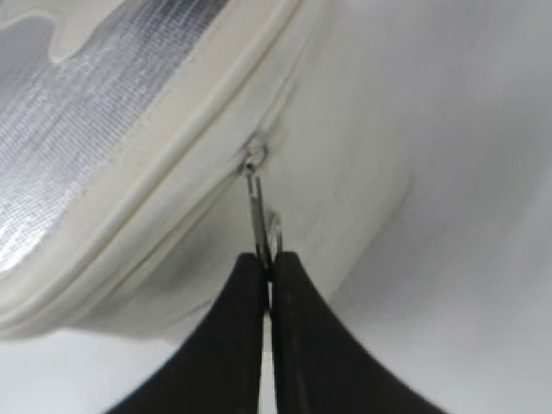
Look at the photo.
Question: I want to know how far the surface at (270, 280) is from the camera. Answer in millimeters.
Answer: 108

Question: Depth reading at the surface at (55, 362) (millimeters)?
Answer: 216

Question: in the picture how much farther away the surface at (469, 398) is than the surface at (385, 400)
Answer in millimeters.
Answer: 80

